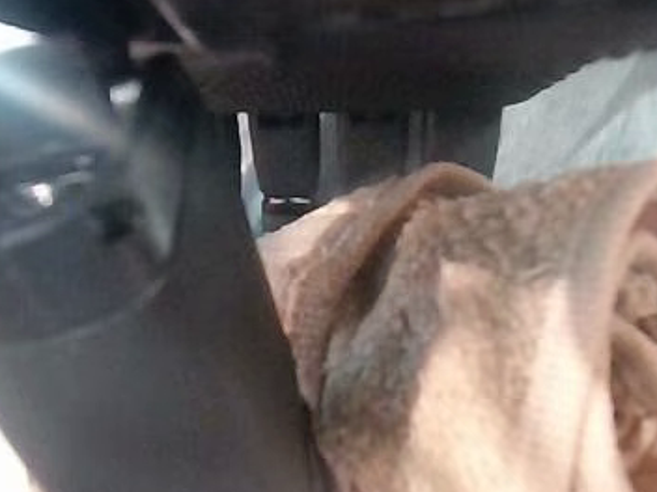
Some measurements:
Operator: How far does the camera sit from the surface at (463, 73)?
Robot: 6.5cm from the camera.
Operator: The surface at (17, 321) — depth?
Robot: Close to 5.2cm.
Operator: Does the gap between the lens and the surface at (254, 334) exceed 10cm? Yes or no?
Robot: no
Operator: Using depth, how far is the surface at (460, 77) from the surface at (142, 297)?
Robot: About 4.3cm.
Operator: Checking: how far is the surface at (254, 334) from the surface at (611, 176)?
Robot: Close to 4.6cm.
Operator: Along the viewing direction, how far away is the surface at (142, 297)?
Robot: Close to 5.4cm.
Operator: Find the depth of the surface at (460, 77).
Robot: Its depth is about 6.6cm.
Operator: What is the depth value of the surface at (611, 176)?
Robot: 6.8cm.
